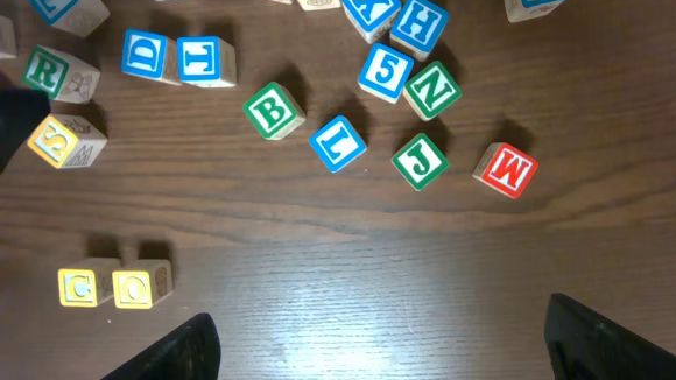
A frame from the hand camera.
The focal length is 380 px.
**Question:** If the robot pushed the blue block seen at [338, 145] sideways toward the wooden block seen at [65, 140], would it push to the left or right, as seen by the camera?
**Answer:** left

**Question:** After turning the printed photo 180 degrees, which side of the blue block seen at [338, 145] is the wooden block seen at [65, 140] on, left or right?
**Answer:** right

